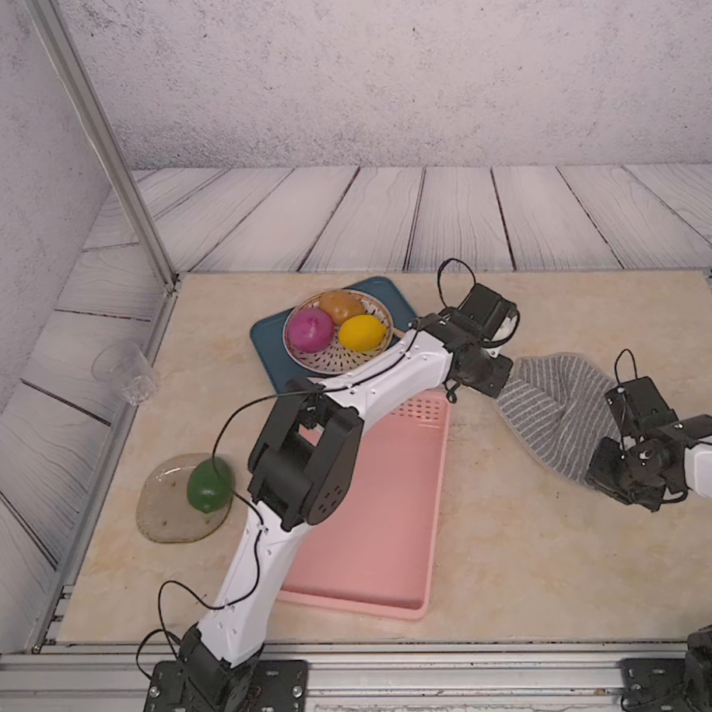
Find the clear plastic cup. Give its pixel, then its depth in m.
(124, 365), 1.048 m
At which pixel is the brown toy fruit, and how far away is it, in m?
(341, 305), 1.115 m
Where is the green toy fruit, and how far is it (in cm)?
(210, 485), 87.3 cm
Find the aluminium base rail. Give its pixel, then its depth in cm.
(289, 688), 74.6 cm
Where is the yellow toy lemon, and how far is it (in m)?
(364, 332), 1.080 m
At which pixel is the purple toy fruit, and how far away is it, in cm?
(309, 329), 105.7 cm
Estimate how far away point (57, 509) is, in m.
0.899
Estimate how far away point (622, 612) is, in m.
0.812
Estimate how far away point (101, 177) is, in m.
1.039
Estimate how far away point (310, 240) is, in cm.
121.0
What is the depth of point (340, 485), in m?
0.595
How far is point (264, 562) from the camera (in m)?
0.602
